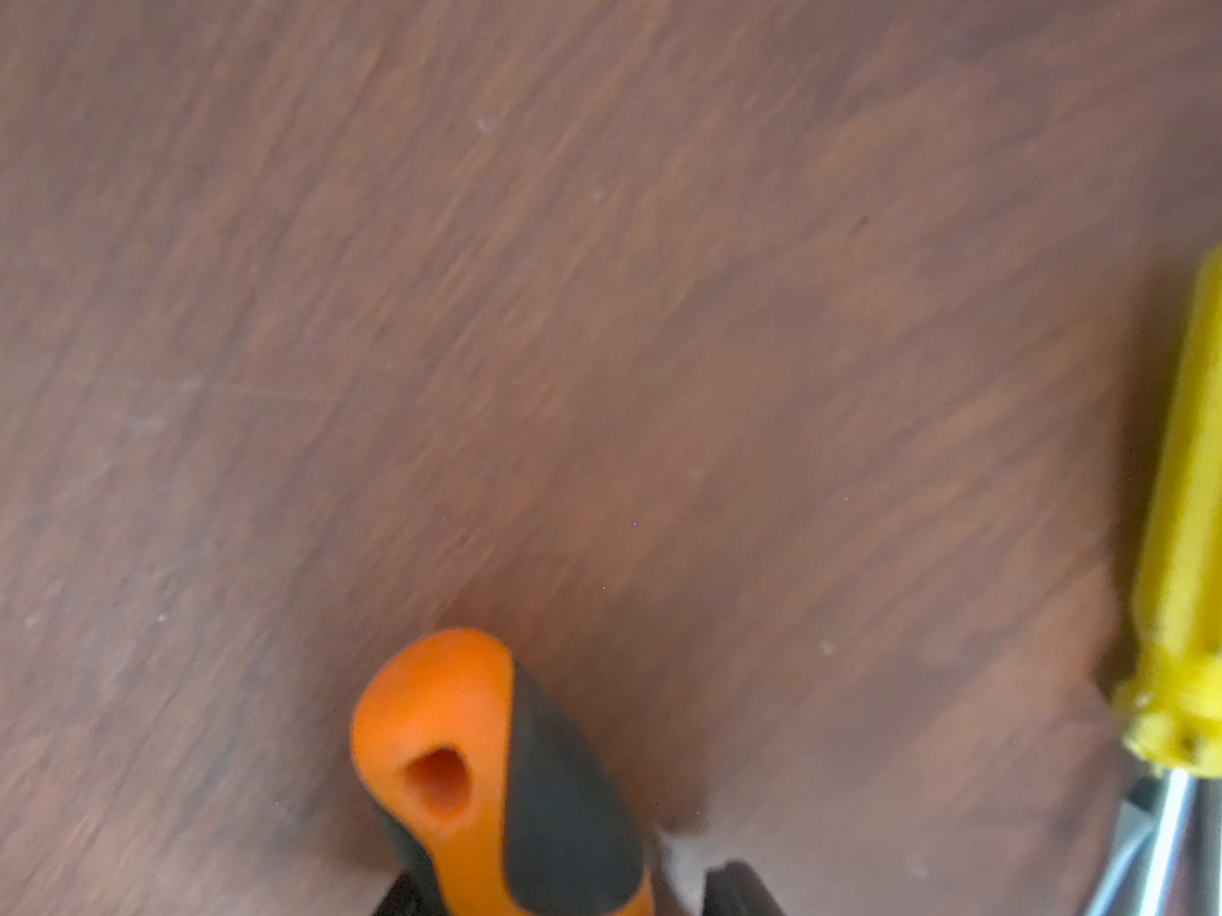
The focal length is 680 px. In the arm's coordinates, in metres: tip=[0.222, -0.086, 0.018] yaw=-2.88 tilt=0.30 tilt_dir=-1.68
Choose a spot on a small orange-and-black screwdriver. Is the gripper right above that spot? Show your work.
Small orange-and-black screwdriver: pixel (516, 826)
Spot straight below the gripper: (581, 884)
Error right in the picture ~ -0.009 m
Error up in the picture ~ 0.021 m
Picture right, in the arm's axes = (cos(yaw), sin(yaw)) = (cos(-2.88), sin(-2.88)) = (-0.966, -0.259)
Picture up, in the arm's axes = (-sin(yaw), cos(yaw)) = (0.259, -0.966)
Move = error right * picture right + error up * picture up = -0.009 * (-0.966, -0.259) + 0.021 * (0.259, -0.966) = (0.014, -0.018) m
New position = tip + move = (0.222, -0.086) + (0.014, -0.018) = (0.236, -0.104) m
Length of the move = sqrt(0.014**2 + (-0.018)**2) = 0.023 m
Lined up (within 0.02 m)? 0.023 >= 0.02, so no
